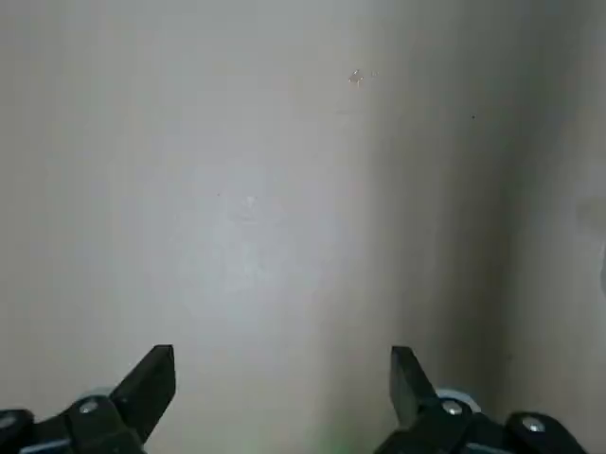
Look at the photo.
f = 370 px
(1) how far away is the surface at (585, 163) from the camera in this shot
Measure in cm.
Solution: Roughly 53.3 cm.
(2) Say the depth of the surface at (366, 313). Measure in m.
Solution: Roughly 0.603 m.
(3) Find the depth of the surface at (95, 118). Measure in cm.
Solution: Roughly 55.6 cm.
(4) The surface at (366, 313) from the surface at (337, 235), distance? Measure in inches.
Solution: Roughly 5.6 in.
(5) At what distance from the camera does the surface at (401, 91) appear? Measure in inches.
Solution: Roughly 20.7 in.
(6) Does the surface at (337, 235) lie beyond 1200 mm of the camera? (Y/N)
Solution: N.
